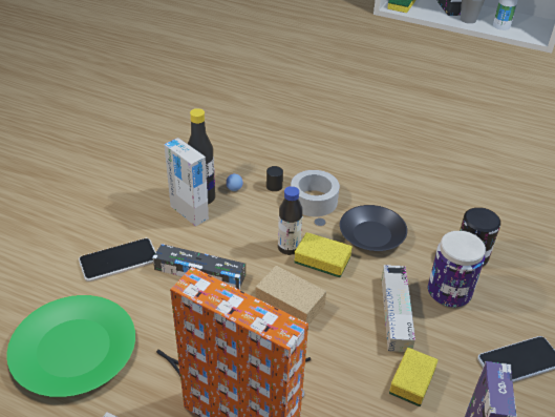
Input: Which is closer to the camera if you compare the phone at <525, 357> and the box at <239, 362>?
Output: The box
Input: I'm trying to figure out if the spot at <226, 262> or the spot at <385, 139> is closer to the camera. Which?
Output: The spot at <226, 262>
Input: Relative to the camera, is the spot at <242, 311> farther off than the spot at <71, 387>? Yes or no?
Output: No
